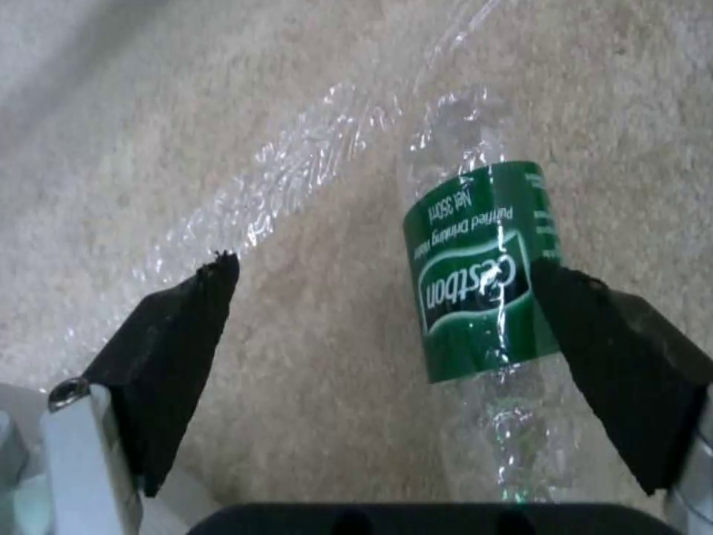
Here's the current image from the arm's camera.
Query: At what distance from the camera does point [120, 186] appear? Use cm.
Result: 26.7
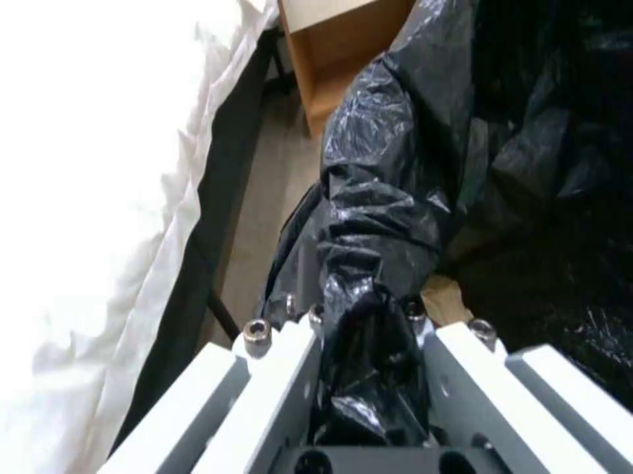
Query: At what distance from the camera does point [91, 81] appear? Use cm.
Result: 31.4
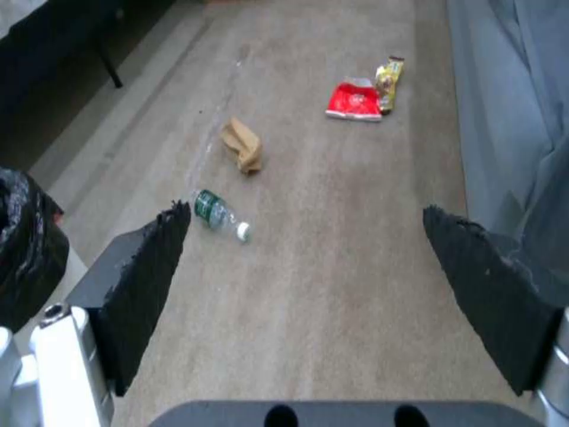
Query: At what distance from the camera does the bottle at [220, 214] appear? Use cm.
Result: 71.2
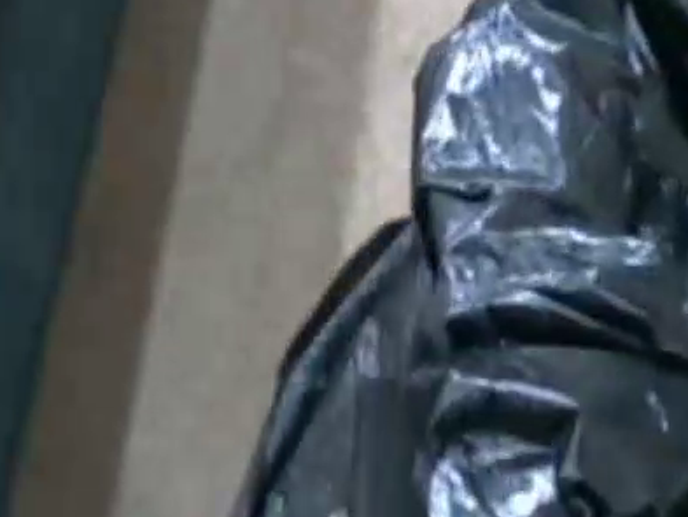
Query: At what distance from the camera does point [407, 46] appear? Use cm.
Result: 60.7
